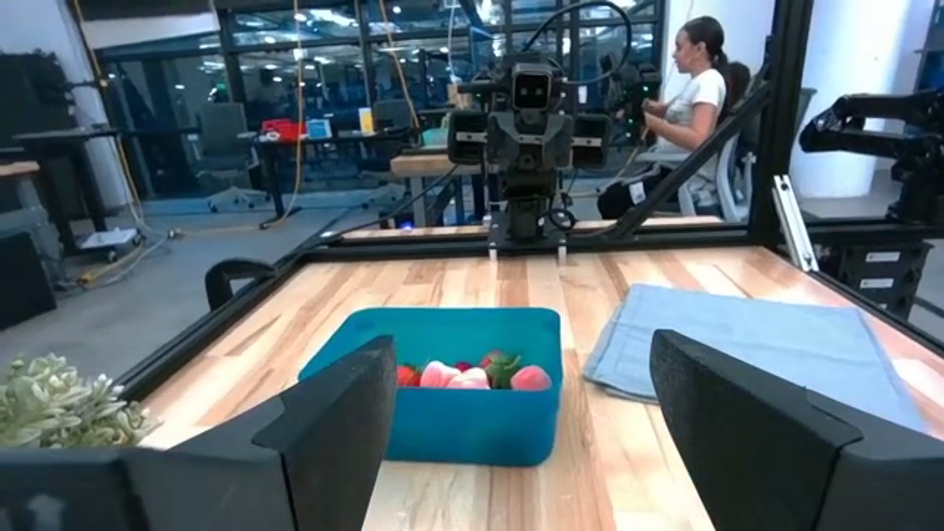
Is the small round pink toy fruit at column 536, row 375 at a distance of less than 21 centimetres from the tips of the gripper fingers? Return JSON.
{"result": false}
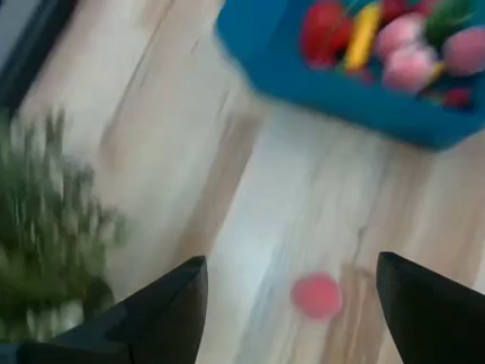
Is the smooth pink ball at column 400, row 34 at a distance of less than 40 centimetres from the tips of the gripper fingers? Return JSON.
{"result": true}
